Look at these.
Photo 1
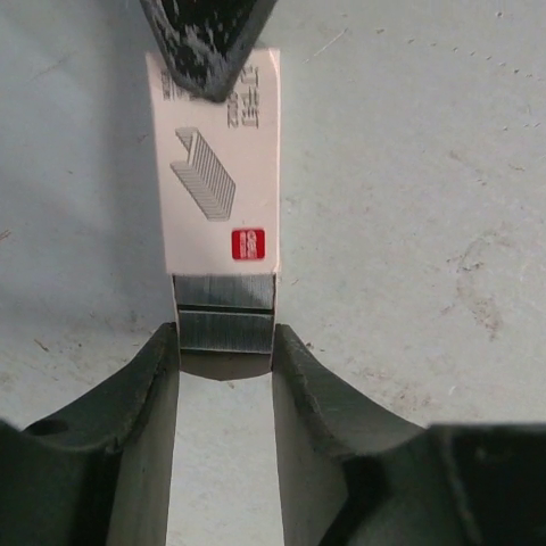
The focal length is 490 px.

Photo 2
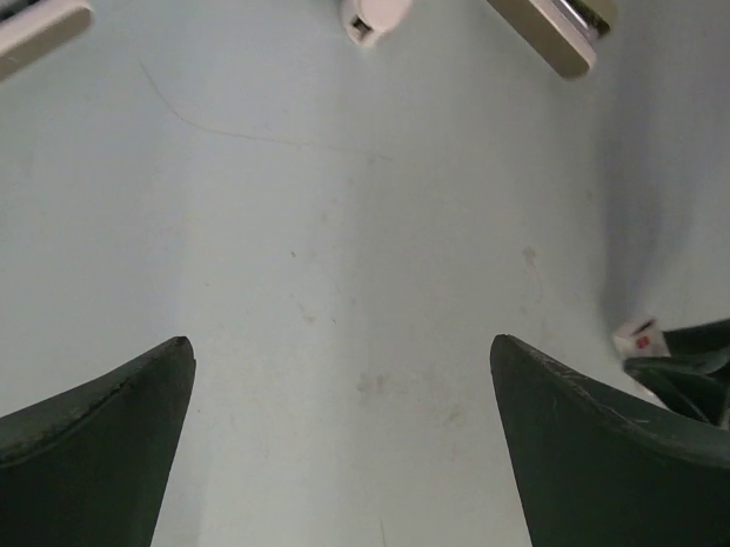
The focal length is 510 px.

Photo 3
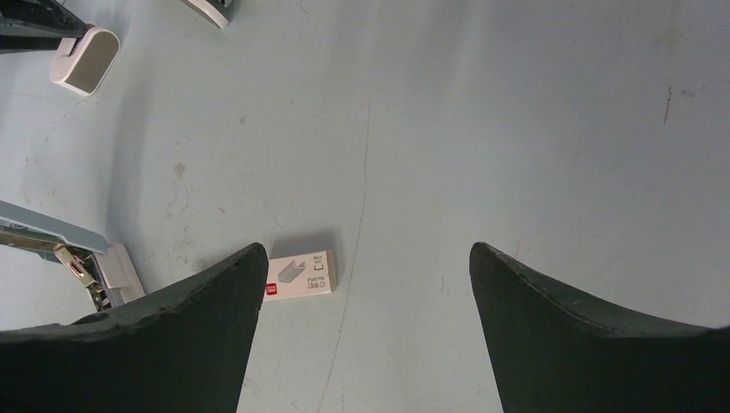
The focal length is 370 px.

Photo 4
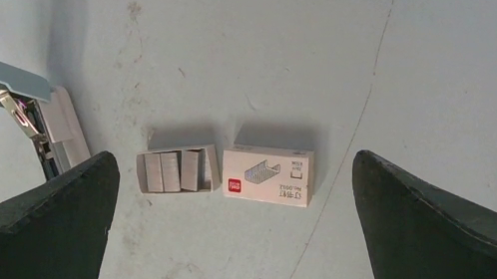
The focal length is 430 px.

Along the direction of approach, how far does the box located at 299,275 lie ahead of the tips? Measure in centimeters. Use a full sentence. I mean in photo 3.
The axial distance from the jaws to the box located at 299,275 is 5.2 cm.
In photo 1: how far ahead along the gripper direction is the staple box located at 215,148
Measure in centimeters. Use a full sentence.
Along the gripper's pointing direction, the staple box located at 215,148 lies ahead of the fingertips by 1.5 cm.
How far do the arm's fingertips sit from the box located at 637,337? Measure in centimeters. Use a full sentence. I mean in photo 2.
The gap between the jaw tips and the box located at 637,337 is about 32.5 cm.
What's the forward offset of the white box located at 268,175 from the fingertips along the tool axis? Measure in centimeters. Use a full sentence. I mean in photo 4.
The gripper's remaining advance to be level with the white box located at 268,175 is 5.2 cm.
